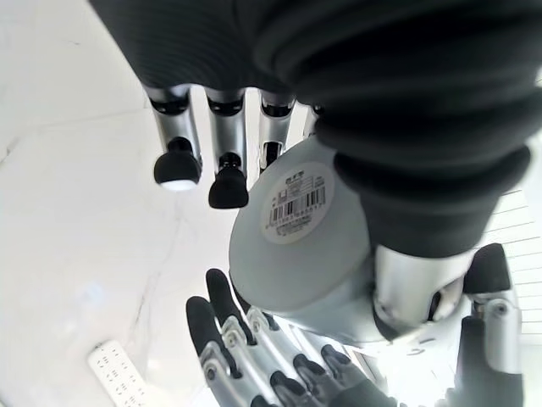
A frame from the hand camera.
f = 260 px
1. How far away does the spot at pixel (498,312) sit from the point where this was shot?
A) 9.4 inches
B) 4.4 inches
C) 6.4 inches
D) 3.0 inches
B
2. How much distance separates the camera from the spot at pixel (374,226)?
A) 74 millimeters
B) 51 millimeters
A
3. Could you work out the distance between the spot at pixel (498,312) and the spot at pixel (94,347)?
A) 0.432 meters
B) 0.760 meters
B
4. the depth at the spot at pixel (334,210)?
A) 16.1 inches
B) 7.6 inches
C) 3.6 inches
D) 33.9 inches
C
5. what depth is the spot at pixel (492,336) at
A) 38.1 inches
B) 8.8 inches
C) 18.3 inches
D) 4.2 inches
D
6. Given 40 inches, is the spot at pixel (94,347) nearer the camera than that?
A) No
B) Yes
B
